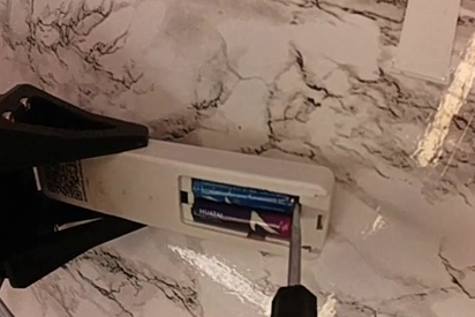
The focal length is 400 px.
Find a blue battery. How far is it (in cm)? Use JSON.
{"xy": [220, 193], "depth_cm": 15.6}
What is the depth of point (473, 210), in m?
0.155
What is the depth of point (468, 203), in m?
0.156
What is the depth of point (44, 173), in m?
0.180
